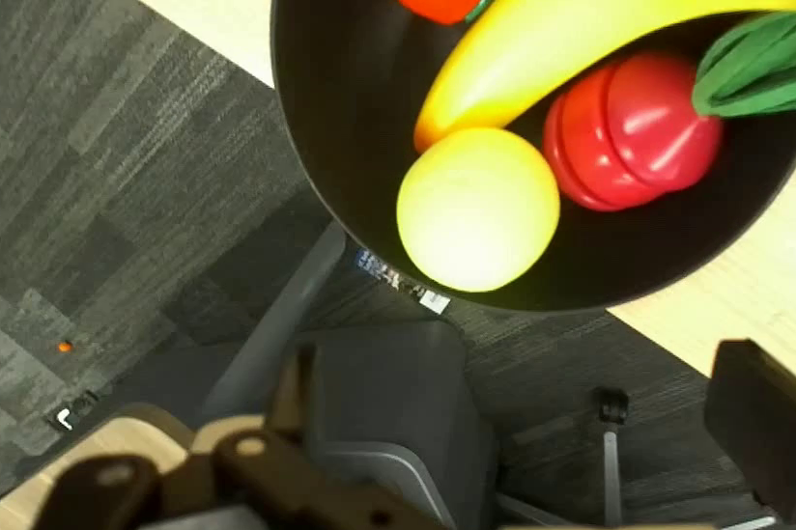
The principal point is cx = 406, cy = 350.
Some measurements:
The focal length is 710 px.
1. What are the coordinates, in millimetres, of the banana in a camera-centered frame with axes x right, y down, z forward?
(50, -102, 244)
